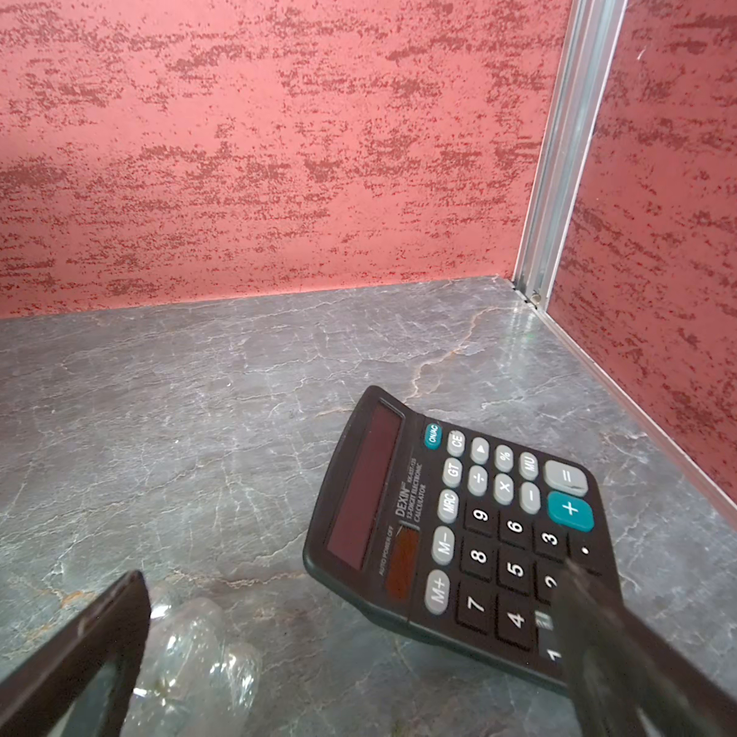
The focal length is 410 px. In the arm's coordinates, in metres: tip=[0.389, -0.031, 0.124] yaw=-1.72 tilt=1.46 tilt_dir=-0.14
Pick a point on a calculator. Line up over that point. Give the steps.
Calculator: pixel (464, 530)
Spot straight below the gripper: below the image
Offset right in the image: about 0.054 m
Offset up in the image: about 0.079 m
Image right, in the arm's axes = (cos(yaw), sin(yaw)) = (cos(-1.72), sin(-1.72)) = (-0.149, -0.989)
Image up, in the arm's axes = (-sin(yaw), cos(yaw)) = (0.989, -0.149)
Move = offset right * image right + offset up * image up = 0.054 * (-0.149, -0.989) + 0.079 * (0.989, -0.149) = (0.070, -0.065) m
New position = tip + move = (0.389, -0.031) + (0.070, -0.065) = (0.459, -0.096) m
Length of the move = sqrt(0.070^2 + (-0.065)^2) = 0.096 m
Already lined up (within 0.02 m)? 0.096 >= 0.02, so no
